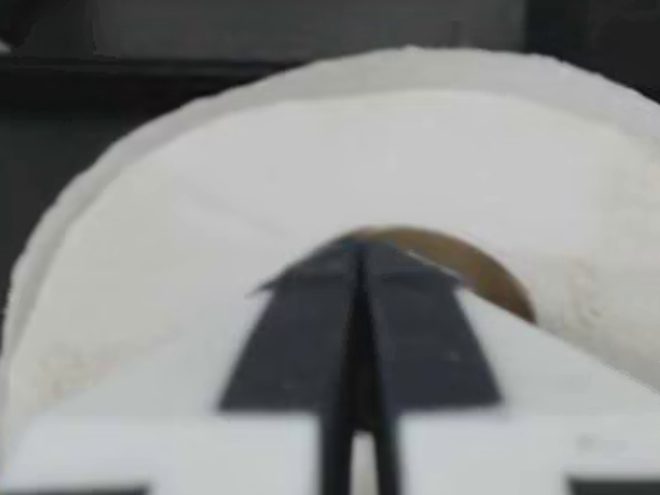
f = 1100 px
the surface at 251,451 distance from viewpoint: 68 mm
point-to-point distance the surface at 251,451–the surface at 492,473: 15 mm
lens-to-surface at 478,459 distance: 66 mm
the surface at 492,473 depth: 65 mm
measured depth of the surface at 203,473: 66 mm
